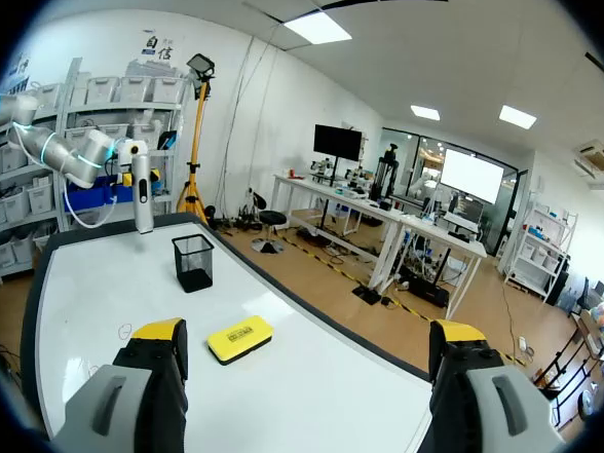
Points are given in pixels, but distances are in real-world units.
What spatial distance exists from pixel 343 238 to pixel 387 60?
8.912 feet

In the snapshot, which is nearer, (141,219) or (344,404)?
(344,404)

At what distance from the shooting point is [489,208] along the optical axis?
3.97m

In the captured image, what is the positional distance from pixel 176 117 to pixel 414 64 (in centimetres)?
298.3

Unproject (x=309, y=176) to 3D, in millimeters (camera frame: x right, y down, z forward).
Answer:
(122, -816, 3448)

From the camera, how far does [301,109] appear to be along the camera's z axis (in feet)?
10.55

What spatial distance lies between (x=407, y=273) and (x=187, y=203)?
2.45 metres

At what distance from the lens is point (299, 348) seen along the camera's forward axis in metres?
0.33

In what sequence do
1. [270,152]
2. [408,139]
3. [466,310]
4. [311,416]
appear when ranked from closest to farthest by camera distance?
[311,416]
[466,310]
[270,152]
[408,139]

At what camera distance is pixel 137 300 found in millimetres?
330

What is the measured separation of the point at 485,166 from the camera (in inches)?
54.21

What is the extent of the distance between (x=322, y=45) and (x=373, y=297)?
125.16 inches

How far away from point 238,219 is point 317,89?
2622 millimetres

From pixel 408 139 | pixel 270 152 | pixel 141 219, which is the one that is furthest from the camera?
pixel 408 139

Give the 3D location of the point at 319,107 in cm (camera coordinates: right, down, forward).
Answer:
(31.1, -215.6, 349.1)

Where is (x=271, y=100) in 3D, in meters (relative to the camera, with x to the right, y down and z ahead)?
(-0.451, -1.833, 2.746)

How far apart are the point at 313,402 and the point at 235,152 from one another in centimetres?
287.0

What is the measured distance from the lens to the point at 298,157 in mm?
3560

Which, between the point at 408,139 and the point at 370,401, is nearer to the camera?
the point at 370,401

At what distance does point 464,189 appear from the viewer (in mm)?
1569

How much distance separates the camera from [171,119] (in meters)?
1.78

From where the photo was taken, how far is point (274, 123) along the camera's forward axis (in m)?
2.96
